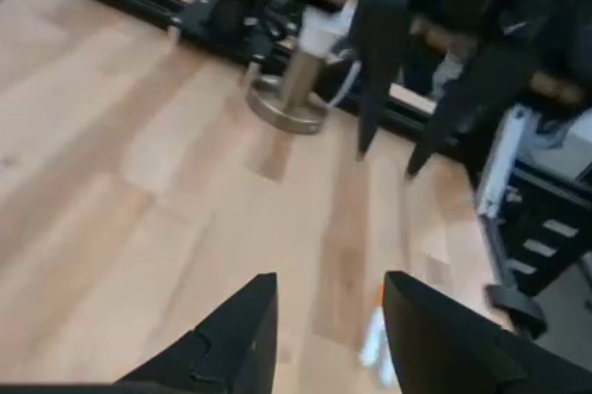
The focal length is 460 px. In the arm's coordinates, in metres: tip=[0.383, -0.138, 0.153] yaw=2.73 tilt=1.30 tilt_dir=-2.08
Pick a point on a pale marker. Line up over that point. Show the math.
Pale marker: pixel (375, 341)
Where the gripper would land: below the image
Gap right in the image: about 0.107 m
Gap up in the image: about 0.131 m
Image right, in the arm's axes = (cos(yaw), sin(yaw)) = (cos(2.73), sin(2.73)) = (-0.916, 0.400)
Image up, in the arm's axes = (-sin(yaw), cos(yaw)) = (-0.400, -0.916)
Move = gap right * image right + gap up * image up = 0.107 * (-0.916, 0.400) + 0.131 * (-0.400, -0.916) = (-0.150, -0.077) m
Goal = tip + move = (0.383, -0.138) + (-0.150, -0.077) = (0.233, -0.215) m
Length of the move = sqrt((-0.150)^2 + (-0.077)^2) = 0.169 m
Lined up to begin with (within 0.02 m)? 0.169 >= 0.02, so no
